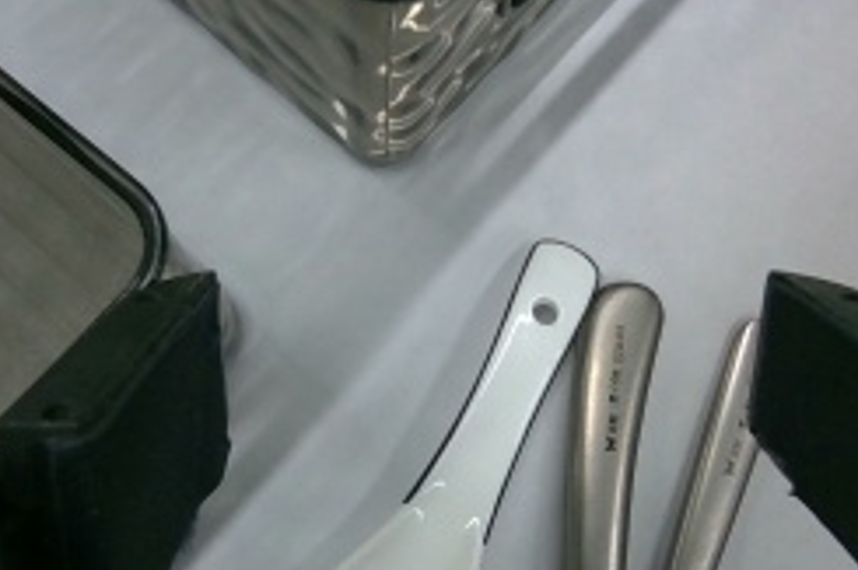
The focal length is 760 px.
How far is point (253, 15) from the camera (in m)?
0.15
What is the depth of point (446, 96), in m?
0.17
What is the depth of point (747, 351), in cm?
17.9
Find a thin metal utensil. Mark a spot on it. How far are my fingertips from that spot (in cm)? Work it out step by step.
Where the fingertips would meet: at (491, 313), depth ≈ 11.4 cm
Thin metal utensil: at (712, 491), depth ≈ 17.1 cm
Ahead = object depth - fingertip depth = 17.1 - 11.4 = 5.7 cm
Right of the fingertips ≈ 5.5 cm
Down from the fingertips ≈ 4.4 cm
Straight-line distance = √(ahead² + right² + down²) = √(5.7² + 5.5² + 4.4²) = 9.1 cm
